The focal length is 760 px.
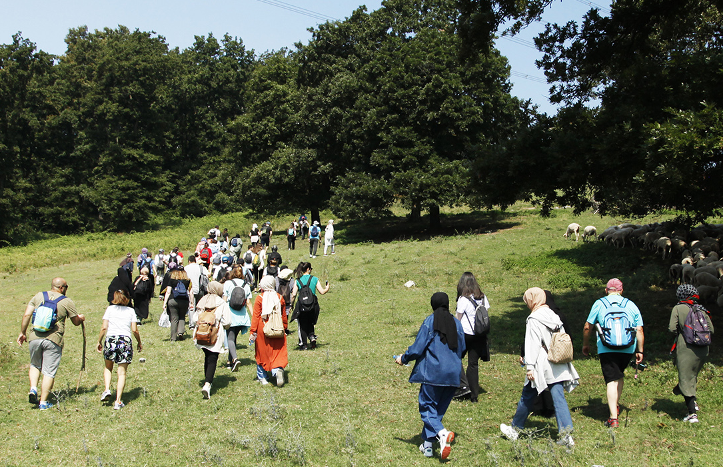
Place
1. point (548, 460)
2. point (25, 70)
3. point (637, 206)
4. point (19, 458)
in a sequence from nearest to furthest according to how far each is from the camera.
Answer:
point (548, 460) → point (19, 458) → point (637, 206) → point (25, 70)

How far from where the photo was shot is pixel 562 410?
8.08m

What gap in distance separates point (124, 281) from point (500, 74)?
3152cm

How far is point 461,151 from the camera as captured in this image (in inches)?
1590

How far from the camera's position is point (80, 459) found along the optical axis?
8944 millimetres

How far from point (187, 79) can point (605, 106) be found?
69.5 metres

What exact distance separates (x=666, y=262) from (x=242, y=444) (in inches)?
751

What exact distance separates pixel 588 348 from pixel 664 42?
32.3ft

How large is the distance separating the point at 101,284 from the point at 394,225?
64.3 feet

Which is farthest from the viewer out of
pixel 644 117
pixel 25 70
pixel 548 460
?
pixel 25 70

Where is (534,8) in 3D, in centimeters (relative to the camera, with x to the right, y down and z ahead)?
(325, -420, 1380)

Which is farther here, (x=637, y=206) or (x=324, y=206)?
(x=324, y=206)

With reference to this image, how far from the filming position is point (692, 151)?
10.4m

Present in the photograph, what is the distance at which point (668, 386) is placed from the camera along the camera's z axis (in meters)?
10.5

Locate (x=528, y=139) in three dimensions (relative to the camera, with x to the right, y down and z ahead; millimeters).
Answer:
(3037, -1710, 13508)

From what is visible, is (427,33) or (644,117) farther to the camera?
(427,33)

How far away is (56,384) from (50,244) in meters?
43.0

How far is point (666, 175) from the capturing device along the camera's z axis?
10.9m

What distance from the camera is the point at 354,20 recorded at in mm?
46378

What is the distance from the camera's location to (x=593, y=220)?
129 feet

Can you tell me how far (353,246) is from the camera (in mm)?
38627

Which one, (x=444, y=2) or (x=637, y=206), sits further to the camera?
(x=444, y=2)

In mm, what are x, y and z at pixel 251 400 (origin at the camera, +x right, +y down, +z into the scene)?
(-1521, 2358, 11228)
